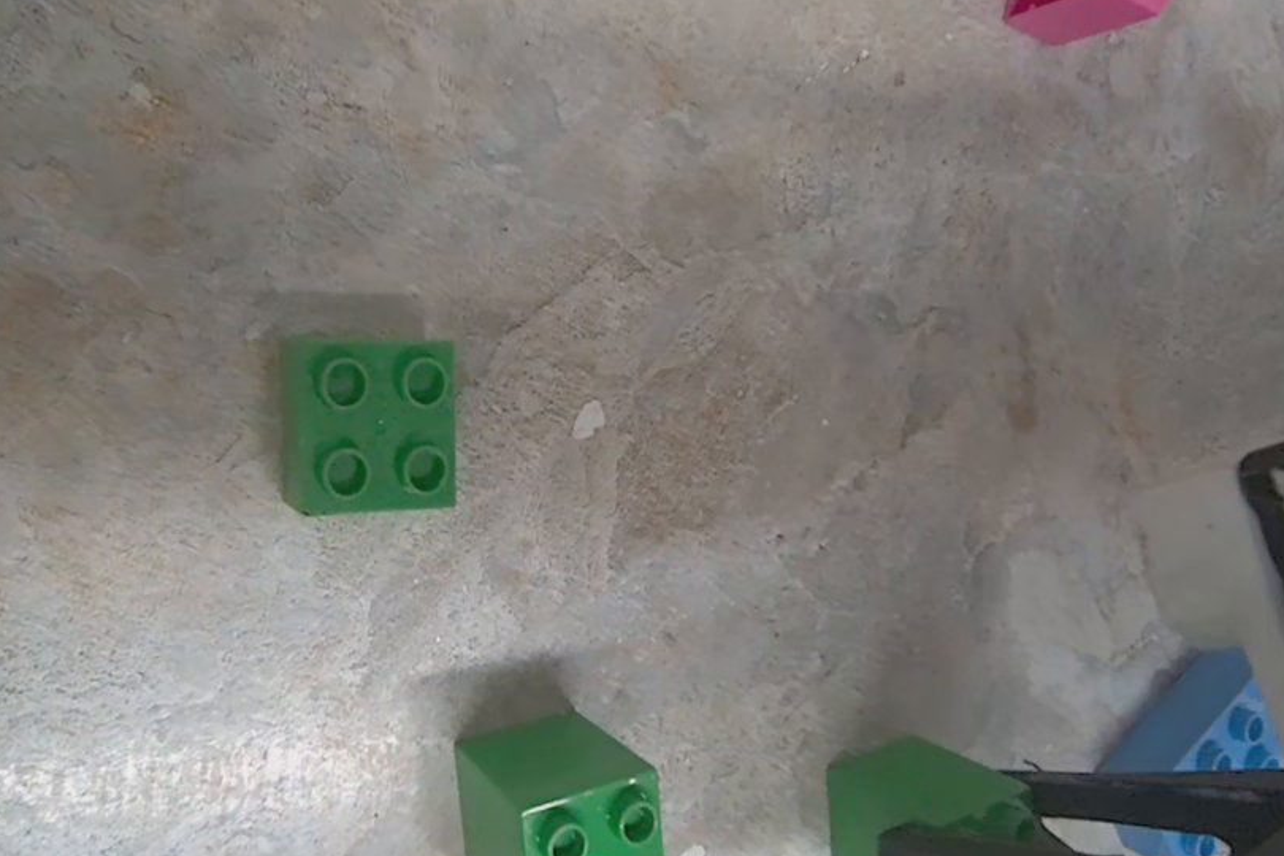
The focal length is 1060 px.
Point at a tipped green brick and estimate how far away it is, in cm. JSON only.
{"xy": [563, 853], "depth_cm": 21.3}
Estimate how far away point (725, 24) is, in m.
0.245
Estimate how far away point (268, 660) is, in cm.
22.3
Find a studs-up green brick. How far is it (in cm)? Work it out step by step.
Location: (368, 424)
Endpoints: (282, 425), (457, 425)
Size in the image = 457 - 282 = 175 px
Physical size ≈ 3.4 cm
Distance = focal length * physical size / size in the image = 1060 * 3.4 / 175 = 20.6 cm
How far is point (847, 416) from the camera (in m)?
0.272
